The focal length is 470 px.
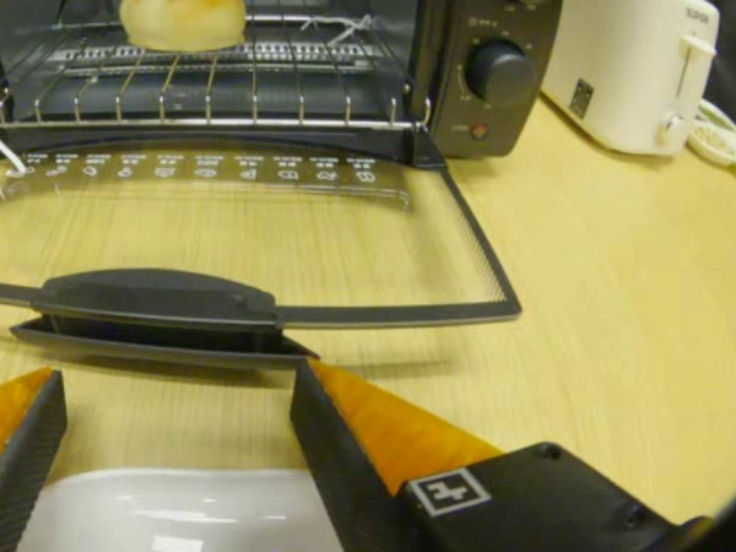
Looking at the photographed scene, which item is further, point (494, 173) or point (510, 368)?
point (494, 173)

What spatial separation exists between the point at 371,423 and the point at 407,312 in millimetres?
46

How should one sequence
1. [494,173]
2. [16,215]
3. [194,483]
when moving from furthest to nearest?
[494,173], [16,215], [194,483]

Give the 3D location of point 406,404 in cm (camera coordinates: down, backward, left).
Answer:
(4.3, -13.2, -1.4)

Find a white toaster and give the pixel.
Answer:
(630, 49)

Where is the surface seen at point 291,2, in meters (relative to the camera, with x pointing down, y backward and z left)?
(-0.292, -0.366, 0.051)

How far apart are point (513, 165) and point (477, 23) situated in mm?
121

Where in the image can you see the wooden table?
(633,303)

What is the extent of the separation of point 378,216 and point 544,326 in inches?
4.26

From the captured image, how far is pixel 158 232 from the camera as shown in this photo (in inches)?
8.04

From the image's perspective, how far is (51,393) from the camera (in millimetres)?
113

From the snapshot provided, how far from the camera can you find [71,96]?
0.221 metres

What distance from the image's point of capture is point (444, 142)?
0.266 meters

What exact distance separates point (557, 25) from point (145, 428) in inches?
11.44

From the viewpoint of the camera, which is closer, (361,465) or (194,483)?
(361,465)

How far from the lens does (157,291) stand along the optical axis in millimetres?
136

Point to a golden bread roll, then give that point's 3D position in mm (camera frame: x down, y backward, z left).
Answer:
(183, 9), at (-162, -194, 88)

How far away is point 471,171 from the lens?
0.287 metres

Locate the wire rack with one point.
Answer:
[199,78]

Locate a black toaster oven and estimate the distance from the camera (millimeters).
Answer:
(494,22), 204 millimeters

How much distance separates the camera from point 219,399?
0.522 feet

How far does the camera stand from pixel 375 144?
0.261 m
